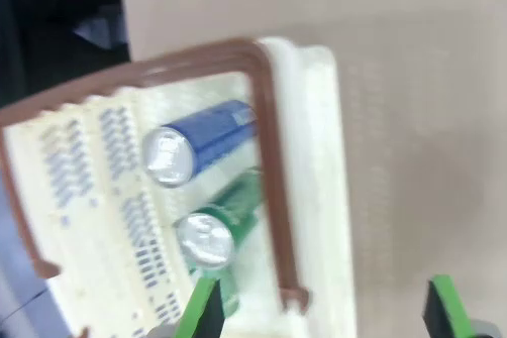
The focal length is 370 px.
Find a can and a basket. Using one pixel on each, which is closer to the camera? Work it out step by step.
Can: pixel (186, 145), depth ≈ 26.4 cm
Basket: pixel (94, 218), depth ≈ 34.3 cm
Comparison: 26.4 < 34.3
Closer to the camera: can
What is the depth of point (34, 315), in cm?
214.3
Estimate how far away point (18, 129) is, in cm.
24.7
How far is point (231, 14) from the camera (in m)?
0.35
